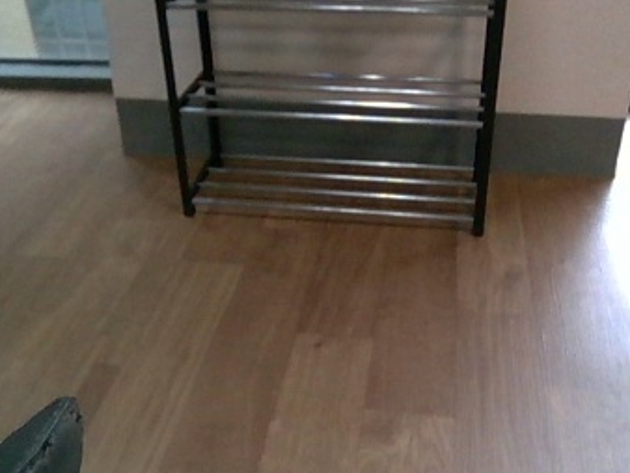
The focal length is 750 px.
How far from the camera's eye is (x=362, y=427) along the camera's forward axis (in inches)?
33.24

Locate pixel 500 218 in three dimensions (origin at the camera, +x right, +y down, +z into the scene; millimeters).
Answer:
(307, -29, 1223)

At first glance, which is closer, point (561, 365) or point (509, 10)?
point (561, 365)

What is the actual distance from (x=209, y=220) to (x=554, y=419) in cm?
65.1

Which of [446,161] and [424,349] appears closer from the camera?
[424,349]

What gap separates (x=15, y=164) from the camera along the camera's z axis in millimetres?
1438

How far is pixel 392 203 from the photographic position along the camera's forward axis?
1281 mm

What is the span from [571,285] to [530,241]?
12.6cm

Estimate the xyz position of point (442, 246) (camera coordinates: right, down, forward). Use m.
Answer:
(0.200, 0.017, 1.159)

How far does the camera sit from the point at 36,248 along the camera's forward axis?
1.19 metres

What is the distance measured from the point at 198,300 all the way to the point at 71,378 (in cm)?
20.9

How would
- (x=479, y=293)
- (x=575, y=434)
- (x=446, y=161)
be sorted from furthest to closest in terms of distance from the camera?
(x=446, y=161)
(x=479, y=293)
(x=575, y=434)

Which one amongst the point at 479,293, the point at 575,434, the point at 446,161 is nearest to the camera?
the point at 575,434

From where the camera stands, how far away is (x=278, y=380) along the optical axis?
3.008 ft

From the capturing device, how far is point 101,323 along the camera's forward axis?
102.3cm

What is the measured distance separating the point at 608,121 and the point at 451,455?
0.72m

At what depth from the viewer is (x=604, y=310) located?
1.01m

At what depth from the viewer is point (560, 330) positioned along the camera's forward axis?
977 millimetres

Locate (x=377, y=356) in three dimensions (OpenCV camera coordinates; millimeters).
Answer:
(80, 155, 948)

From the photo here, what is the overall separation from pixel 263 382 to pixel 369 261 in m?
0.30

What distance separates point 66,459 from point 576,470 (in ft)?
2.57

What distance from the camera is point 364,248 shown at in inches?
45.71
